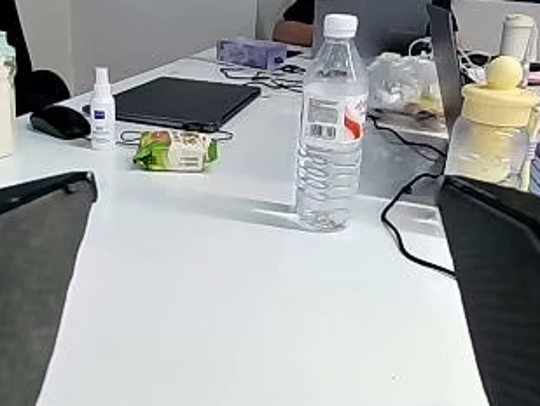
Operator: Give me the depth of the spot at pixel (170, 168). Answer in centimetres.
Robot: 68.8 centimetres
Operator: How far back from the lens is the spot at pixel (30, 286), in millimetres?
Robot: 79 millimetres
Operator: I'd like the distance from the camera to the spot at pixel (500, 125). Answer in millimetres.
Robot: 510 millimetres
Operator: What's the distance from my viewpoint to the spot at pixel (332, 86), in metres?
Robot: 0.497 metres
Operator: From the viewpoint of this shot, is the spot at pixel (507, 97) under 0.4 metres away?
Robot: no
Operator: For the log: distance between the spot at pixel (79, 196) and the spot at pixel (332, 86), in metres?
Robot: 0.426 metres
